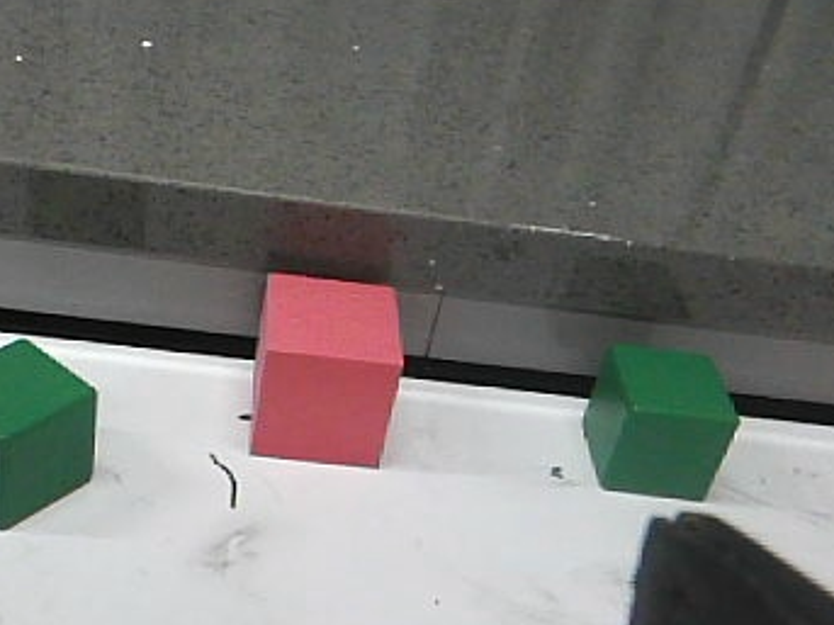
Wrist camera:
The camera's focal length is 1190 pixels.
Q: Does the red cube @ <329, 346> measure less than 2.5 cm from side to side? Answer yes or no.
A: No
